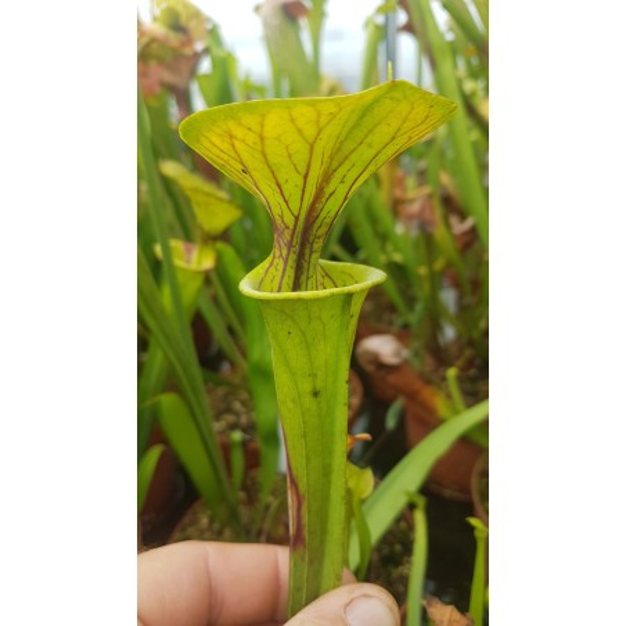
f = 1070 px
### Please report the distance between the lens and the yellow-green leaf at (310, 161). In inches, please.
Roughly 9.7 inches

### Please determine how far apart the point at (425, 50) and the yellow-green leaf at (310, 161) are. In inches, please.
Roughly 4.3 inches

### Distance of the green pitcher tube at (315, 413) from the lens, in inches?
Roughly 10.9 inches

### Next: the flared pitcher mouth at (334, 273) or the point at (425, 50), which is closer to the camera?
The flared pitcher mouth at (334, 273)

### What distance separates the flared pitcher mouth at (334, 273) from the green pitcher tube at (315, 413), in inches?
Roughly 1.5 inches

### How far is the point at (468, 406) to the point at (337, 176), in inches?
Roughly 4.5 inches

